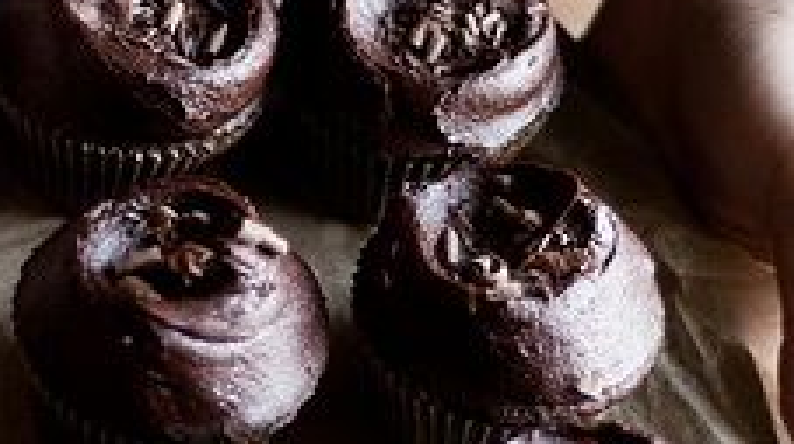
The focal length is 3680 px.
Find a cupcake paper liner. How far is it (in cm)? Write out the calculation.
Position in the image: (106, 162)
Edge pixels: (19, 159), (253, 124)
Size in the image = sqrt((253 - 19)**2 + (159 - 124)**2) = 237 px
Actual size ~ 5.8 cm
Distance = focal length * actual size / size in the image = 3680 * 5.8 / 237 = 90.1 cm
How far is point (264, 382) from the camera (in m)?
0.833
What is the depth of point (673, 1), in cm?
97.2
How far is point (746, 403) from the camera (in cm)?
88.4
